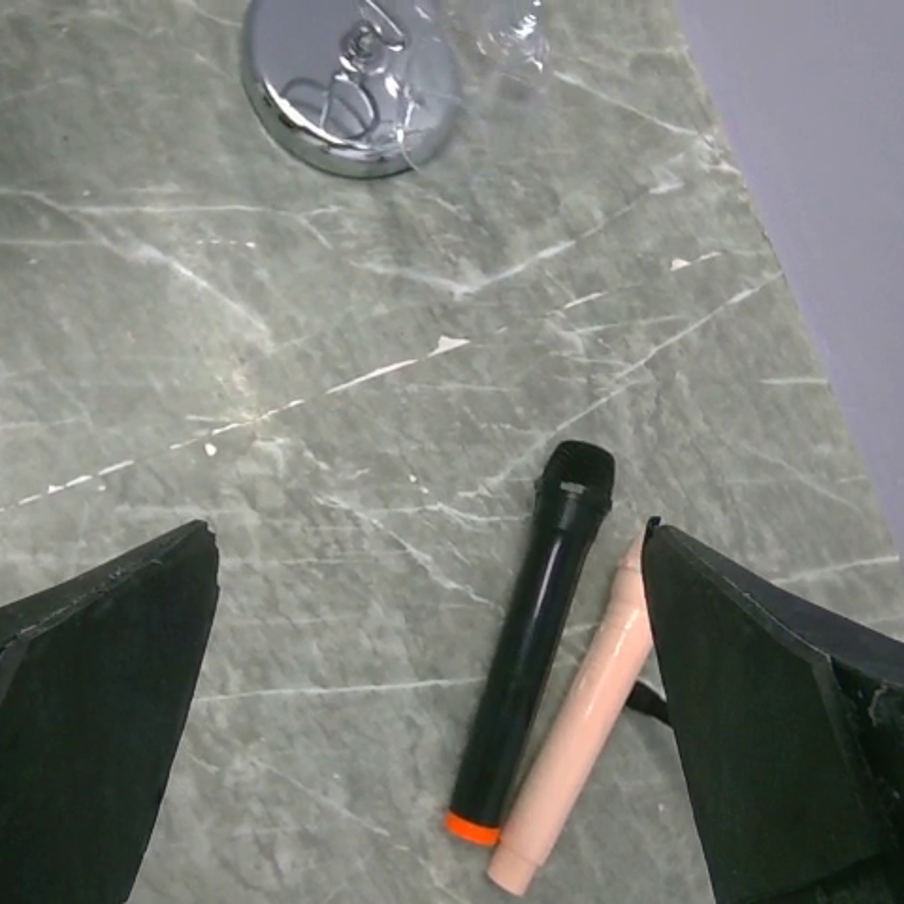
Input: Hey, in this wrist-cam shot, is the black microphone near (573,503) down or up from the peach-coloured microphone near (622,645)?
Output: up
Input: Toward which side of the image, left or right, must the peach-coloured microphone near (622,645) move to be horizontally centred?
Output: left
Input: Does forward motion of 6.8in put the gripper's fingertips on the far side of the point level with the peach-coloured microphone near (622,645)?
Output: Yes.
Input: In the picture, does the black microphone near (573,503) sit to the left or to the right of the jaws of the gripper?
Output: right
